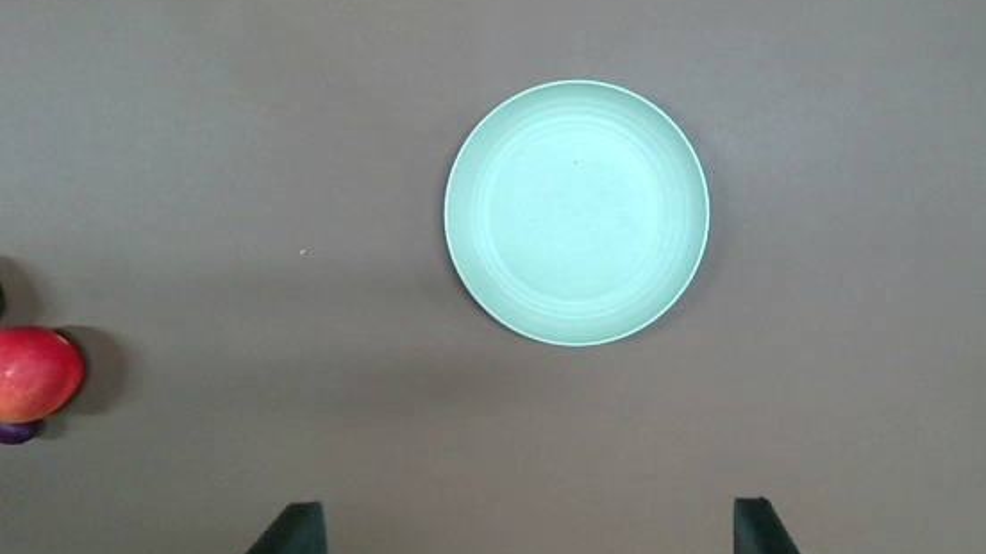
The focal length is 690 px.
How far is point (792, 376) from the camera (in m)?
0.625
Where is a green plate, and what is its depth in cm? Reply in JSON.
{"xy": [576, 209], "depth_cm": 60.5}
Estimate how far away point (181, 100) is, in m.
0.591
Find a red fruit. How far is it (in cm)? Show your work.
Position in the image: (36, 372)
Endpoints: (41, 327), (41, 417)
Span in pixels = 417 − 327 = 90 px
Physical span ≈ 7.4 cm
Distance = focal length × physical span / span in pixels = 690 × 7.4 / 90 = 56.7 cm
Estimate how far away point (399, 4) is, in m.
0.587
